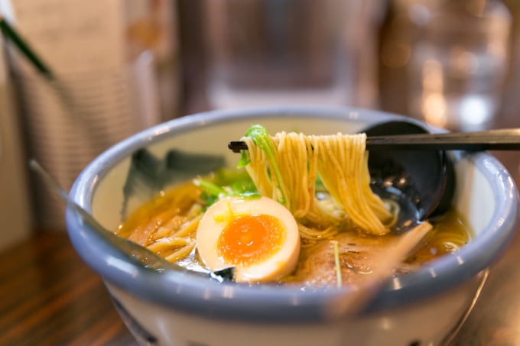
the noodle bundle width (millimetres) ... 51
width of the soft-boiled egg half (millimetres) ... 47
